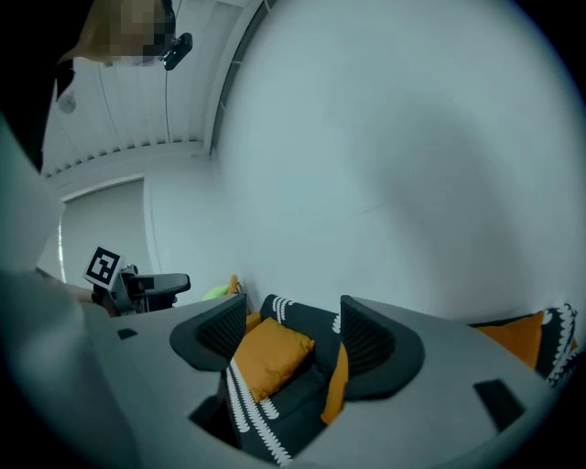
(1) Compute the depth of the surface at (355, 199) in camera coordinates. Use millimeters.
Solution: Approximately 378 mm
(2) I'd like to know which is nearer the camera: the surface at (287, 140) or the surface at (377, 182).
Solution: The surface at (377, 182)
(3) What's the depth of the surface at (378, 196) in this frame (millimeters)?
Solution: Approximately 323 mm
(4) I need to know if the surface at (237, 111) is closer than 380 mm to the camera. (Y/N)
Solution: N
